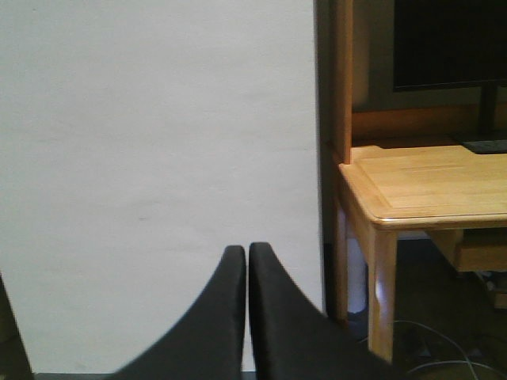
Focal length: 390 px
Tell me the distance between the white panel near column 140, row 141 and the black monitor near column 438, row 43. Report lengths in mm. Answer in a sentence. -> The distance is about 726 millimetres.
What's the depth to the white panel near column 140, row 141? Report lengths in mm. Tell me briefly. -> Maybe 934 millimetres.
